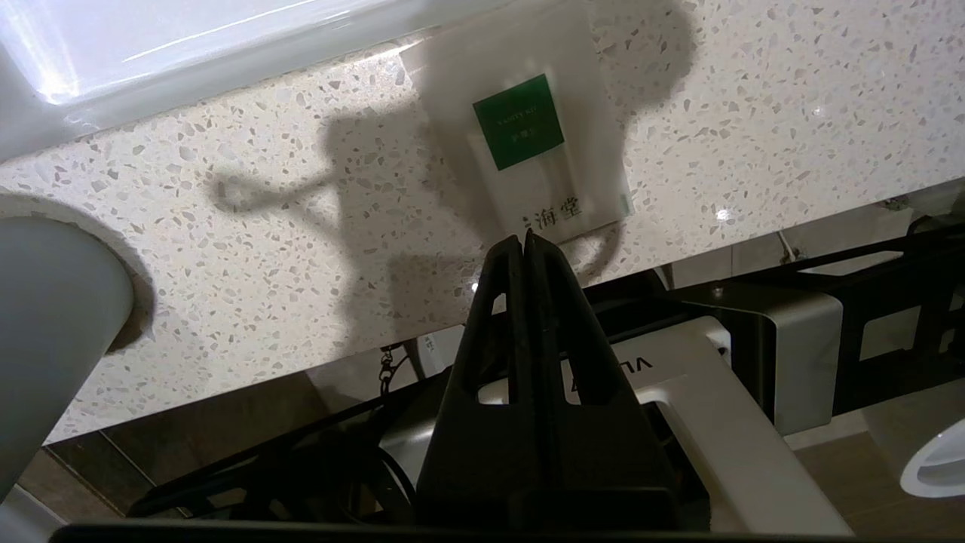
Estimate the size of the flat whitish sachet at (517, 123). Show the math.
Actual size ≈ 2.9 cm
Edges: (484, 137), (555, 108)
Apparent size = sqrt((555 - 484)^2 + (137 - 108)^2) = 77 px
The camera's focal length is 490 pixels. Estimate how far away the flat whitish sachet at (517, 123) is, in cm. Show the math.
Depth = focal length * actual size / apparent size = 490 * 2.9 / 77 = 18.5 cm
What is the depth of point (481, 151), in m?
0.195
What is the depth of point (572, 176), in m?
0.205
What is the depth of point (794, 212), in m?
0.231
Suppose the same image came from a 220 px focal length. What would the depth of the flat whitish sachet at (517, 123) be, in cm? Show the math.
Depth = focal length * actual size / apparent size = 220 * 2.9 / 77 = 8.3 cm
